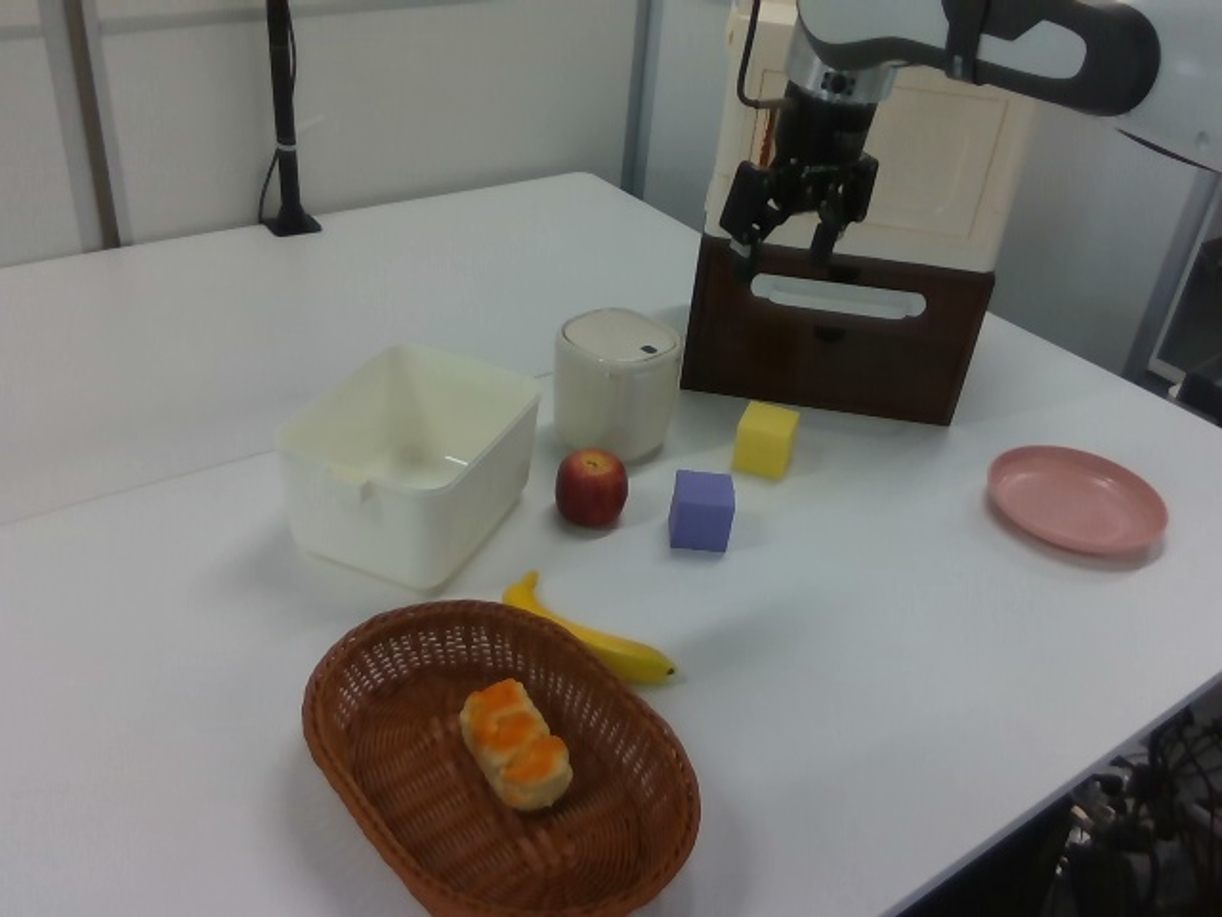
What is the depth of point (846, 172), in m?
0.988
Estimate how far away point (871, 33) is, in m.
0.740
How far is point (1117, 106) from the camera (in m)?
0.653
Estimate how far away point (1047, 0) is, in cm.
65.9
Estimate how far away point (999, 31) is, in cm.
68.0
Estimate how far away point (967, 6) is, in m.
0.690
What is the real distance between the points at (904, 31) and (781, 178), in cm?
23.2
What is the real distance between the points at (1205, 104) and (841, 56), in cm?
23.1
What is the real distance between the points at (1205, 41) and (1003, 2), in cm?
11.2
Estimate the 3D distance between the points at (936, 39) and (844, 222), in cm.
31.7
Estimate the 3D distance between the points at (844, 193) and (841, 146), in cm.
11.0
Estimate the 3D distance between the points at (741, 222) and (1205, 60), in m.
0.390
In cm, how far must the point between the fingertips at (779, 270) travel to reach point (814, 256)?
4.4
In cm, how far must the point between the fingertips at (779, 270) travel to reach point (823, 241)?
4.9
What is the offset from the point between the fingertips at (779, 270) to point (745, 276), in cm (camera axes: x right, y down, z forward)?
-3.5, 1.1, -3.5
